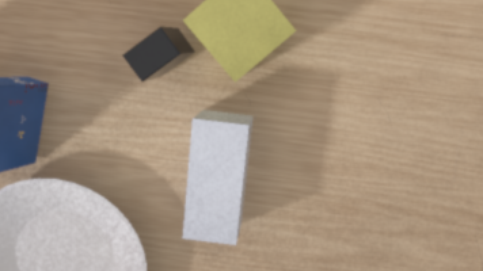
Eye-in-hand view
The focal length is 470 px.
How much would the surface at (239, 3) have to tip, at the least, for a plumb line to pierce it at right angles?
0 deg.

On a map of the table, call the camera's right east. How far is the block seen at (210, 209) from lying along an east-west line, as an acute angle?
84 deg.

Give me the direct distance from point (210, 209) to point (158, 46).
11.7 cm.

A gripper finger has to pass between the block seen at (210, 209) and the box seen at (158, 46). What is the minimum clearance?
3.8 cm.

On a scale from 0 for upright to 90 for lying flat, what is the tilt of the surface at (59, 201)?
59 deg.

